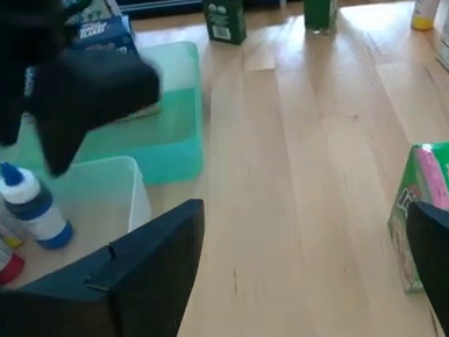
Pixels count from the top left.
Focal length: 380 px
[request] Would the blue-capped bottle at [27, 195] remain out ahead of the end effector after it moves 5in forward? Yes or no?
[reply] yes
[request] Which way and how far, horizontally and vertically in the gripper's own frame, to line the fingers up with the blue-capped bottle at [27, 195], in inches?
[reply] The gripper should go 9in left and 4in down.
